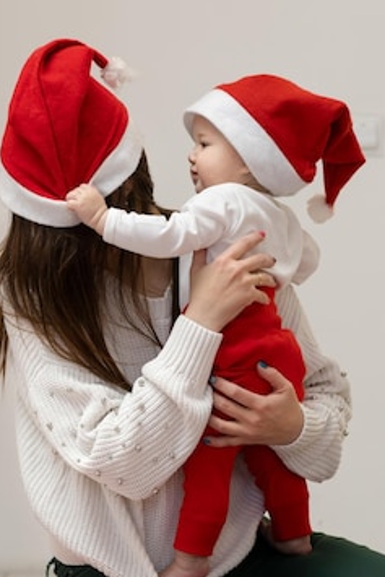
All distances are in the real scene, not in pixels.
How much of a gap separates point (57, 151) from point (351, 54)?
1314 millimetres

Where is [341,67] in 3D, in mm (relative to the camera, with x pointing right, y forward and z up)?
(349, 2837, 516)

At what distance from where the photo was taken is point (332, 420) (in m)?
1.86

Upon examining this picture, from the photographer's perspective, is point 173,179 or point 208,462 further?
point 173,179

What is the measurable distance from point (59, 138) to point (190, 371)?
372mm

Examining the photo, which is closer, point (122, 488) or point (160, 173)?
point (122, 488)

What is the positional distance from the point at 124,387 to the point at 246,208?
32 cm

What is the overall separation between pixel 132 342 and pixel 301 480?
33 cm

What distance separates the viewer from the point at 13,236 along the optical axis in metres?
1.76

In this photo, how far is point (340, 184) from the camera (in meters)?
1.95

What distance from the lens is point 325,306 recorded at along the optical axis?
9.39ft

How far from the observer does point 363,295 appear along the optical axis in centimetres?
285

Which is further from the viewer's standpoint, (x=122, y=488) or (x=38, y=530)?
(x=38, y=530)

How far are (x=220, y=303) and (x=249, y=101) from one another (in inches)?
12.7

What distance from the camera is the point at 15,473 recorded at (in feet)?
9.56

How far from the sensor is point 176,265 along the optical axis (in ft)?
6.06

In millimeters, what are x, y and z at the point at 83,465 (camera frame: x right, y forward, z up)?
(-147, 1633, -239)

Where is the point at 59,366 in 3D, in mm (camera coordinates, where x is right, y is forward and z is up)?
(-189, 1718, -111)

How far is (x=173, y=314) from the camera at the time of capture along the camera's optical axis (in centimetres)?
185

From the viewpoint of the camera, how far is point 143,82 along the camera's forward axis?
9.42 ft

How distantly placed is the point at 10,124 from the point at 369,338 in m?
1.36
